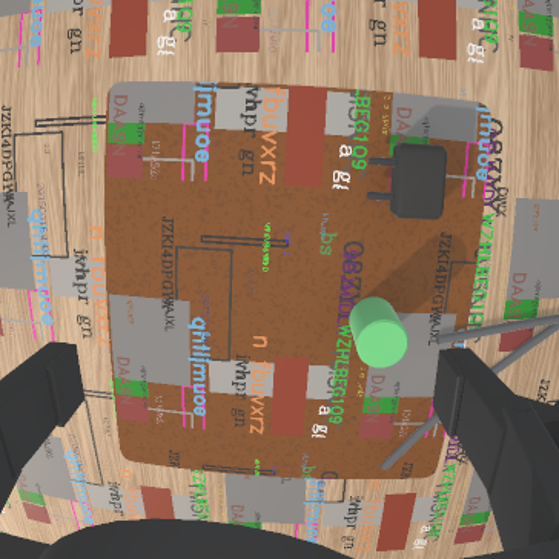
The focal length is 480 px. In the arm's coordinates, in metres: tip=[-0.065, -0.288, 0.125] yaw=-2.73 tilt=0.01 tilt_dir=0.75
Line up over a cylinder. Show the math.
Cylinder: pixel (378, 332)
Spot straight below the gripper: (275, 258)
Error right in the image: about 0.056 m
Error up in the image: about -0.030 m
Image right, in the arm's axes = (cos(yaw), sin(yaw)) = (cos(-2.73), sin(-2.73)) = (-0.916, -0.400)
Image up, in the arm's axes = (-sin(yaw), cos(yaw)) = (0.400, -0.916)
Move = error right * image right + error up * image up = 0.056 * (-0.916, -0.400) + (-0.030) * (0.400, -0.916) = (-0.063, 0.005) m
Goal = tip + move = (-0.065, -0.288) + (-0.063, 0.005) = (-0.128, -0.283) m
Length of the move = sqrt((-0.063)^2 + 0.005^2) = 0.063 m
Lined up before moving (within 0.02 m)? 0.063 >= 0.02, so no
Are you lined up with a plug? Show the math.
Plug: pixel (415, 180)
Spot straight below the gripper: (275, 258)
Error right in the image: about 0.075 m
Error up in the image: about 0.048 m
Image right, in the arm's axes = (cos(yaw), sin(yaw)) = (cos(-2.73), sin(-2.73)) = (-0.916, -0.400)
Image up, in the arm's axes = (-sin(yaw), cos(yaw)) = (0.400, -0.916)
Move = error right * image right + error up * image up = 0.075 * (-0.916, -0.400) + 0.048 * (0.400, -0.916) = (-0.049, -0.074) m
Goal = tip + move = (-0.065, -0.288) + (-0.049, -0.074) = (-0.114, -0.362) m
Length of the move = sqrt((-0.049)^2 + (-0.074)^2) = 0.089 m
Lined up (within 0.02 m)? 0.089 >= 0.02, so no
